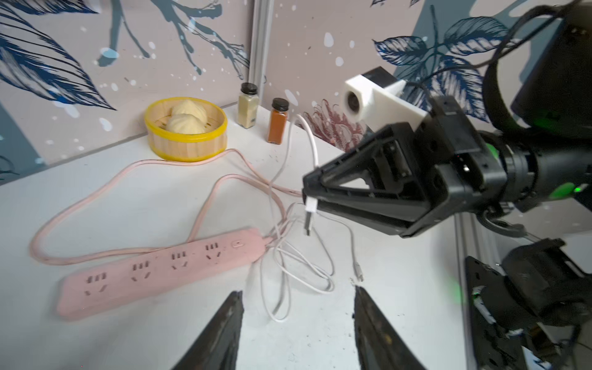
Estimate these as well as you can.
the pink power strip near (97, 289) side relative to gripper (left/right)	left
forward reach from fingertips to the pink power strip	95mm
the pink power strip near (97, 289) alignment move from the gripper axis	223mm to the left / 121mm down
